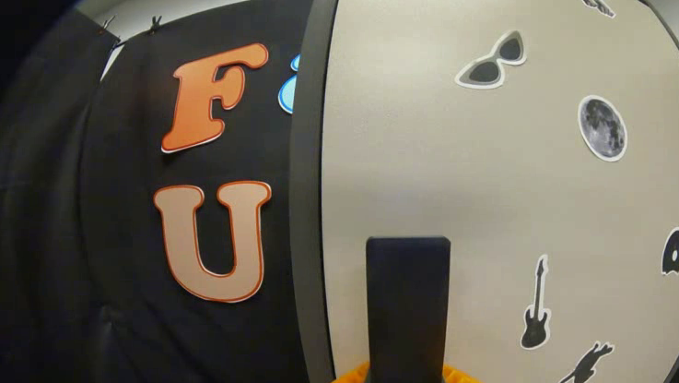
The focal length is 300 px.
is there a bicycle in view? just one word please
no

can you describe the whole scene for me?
a pale cream panel with a dark edge fills the right side, dotted with black, white and grey stickers. on the left there's a black cloth with big cutout letters on it. a dark upright bar stands near the bottom, with a bit of orange at its base.

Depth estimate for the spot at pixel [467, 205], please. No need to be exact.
13 centimetres.

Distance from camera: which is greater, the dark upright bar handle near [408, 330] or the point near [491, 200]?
The point near [491, 200].

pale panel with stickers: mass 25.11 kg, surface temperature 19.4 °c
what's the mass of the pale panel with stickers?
the pale panel has a mass of 25.11 kg.

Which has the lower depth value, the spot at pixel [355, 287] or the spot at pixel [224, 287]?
The spot at pixel [355, 287].

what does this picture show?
it shows a cream panel decorated with stickers next to a black cloth with colorful cutout letters, with a dark bar in front.

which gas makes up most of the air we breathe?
nitrogen

